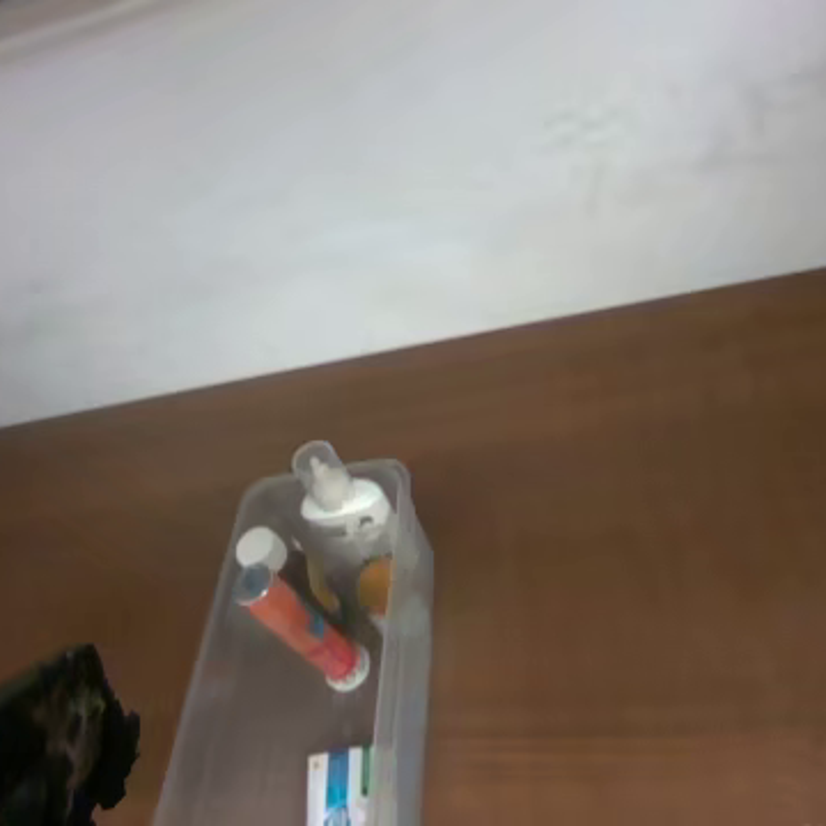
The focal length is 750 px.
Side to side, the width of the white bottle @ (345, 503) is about 5.3 centimetres.
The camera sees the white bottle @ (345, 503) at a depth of 52.6 centimetres.
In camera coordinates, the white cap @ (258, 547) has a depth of 50.3 centimetres.
